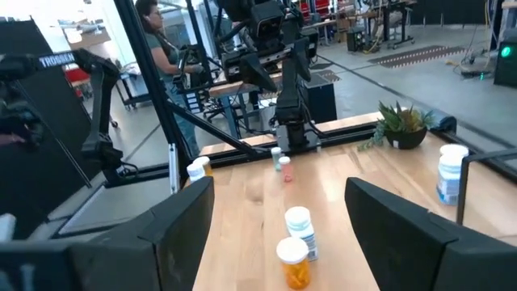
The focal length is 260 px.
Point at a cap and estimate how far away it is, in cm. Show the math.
Location: (292, 246)
Endpoints: (276, 250), (308, 250)
Span in the image = 308 − 276 = 32 px
Actual span ≈ 4.6 cm
Distance = focal length × actual span ÷ span in the image = 260 × 4.6 ÷ 32 = 37.4 cm
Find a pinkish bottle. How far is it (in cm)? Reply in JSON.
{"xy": [284, 161], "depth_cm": 64.1}
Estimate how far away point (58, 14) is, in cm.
366.3
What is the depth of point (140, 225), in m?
0.065
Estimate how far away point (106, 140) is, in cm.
82.4
